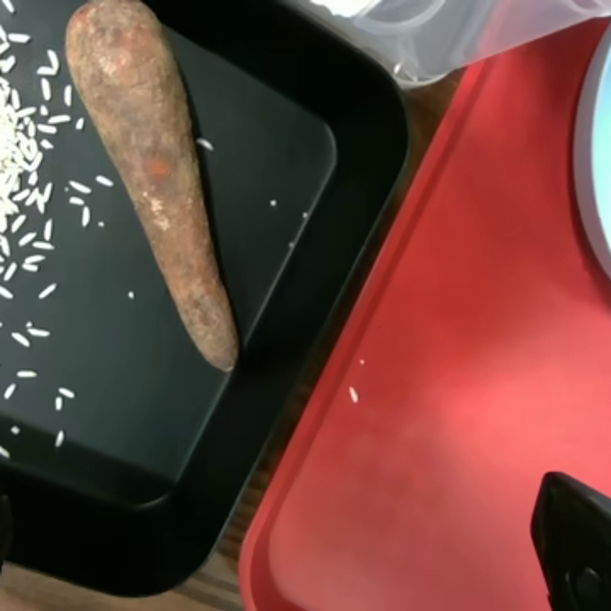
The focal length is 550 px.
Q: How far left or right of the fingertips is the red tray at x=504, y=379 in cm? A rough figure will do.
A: Right by 10 cm.
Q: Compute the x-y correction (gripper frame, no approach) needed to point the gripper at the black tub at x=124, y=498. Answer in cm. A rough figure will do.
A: Left by 5 cm, down by 9 cm.
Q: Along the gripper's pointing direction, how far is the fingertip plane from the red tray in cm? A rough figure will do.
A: 13 cm.
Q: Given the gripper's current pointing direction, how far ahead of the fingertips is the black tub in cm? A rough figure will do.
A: 8 cm.
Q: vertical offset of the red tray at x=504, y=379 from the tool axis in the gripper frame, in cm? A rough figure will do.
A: Down by 6 cm.
